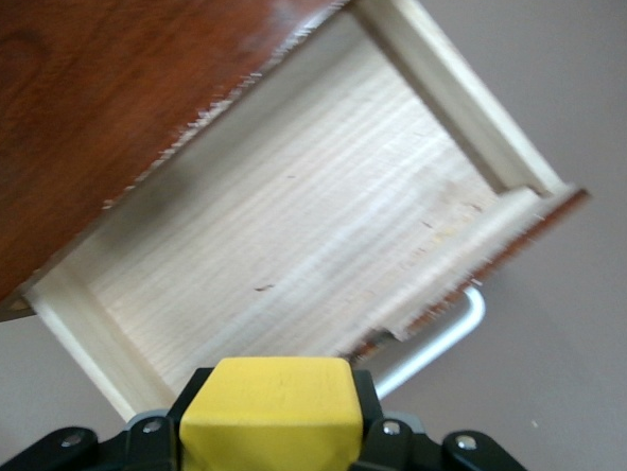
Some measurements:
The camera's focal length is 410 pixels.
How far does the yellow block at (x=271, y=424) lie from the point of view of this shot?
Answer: 0.108 m
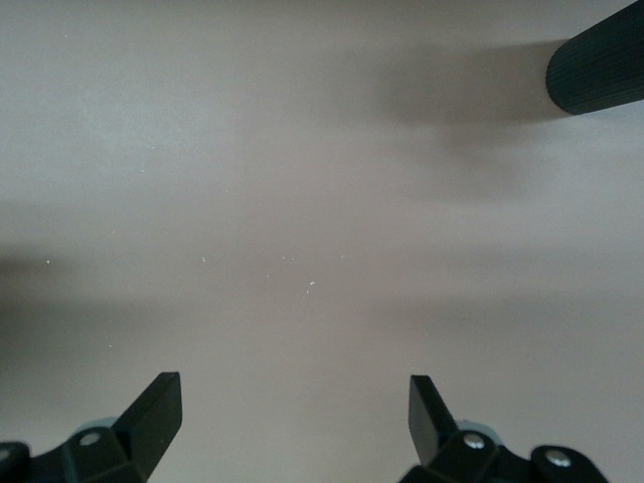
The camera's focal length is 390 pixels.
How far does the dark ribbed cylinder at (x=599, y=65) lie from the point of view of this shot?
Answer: 0.394 m
